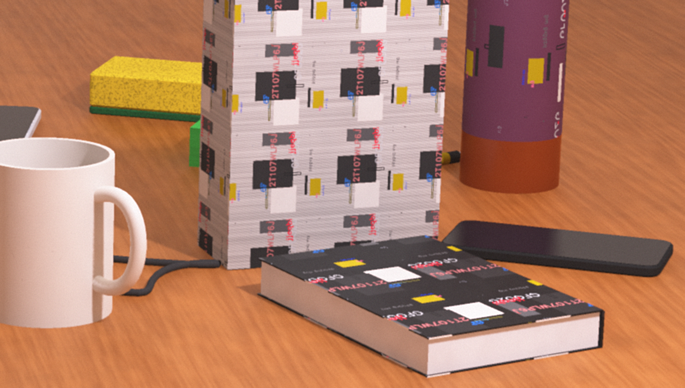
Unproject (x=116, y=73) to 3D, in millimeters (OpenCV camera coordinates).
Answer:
(-185, -99, 2376)

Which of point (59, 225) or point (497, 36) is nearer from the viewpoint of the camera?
point (59, 225)

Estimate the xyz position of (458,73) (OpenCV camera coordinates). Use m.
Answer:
(0.103, -0.108, 2.594)

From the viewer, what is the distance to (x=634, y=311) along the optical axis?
1888mm

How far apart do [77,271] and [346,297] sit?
168 millimetres

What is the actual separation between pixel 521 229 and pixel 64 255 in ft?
1.278

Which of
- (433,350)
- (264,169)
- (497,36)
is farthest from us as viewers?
(497,36)

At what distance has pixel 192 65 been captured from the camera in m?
2.415

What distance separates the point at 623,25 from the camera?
2841 millimetres

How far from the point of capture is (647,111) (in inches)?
97.29

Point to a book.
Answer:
[430,305]

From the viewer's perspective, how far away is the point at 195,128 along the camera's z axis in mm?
2214

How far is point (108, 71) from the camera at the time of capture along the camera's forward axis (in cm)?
238.1

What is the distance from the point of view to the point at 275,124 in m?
1.932

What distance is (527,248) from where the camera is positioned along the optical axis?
199.7cm

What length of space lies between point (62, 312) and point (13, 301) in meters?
0.031

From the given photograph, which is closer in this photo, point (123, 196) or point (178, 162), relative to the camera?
point (123, 196)

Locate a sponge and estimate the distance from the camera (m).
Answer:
(147, 89), 2.368 m

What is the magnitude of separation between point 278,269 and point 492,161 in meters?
0.348
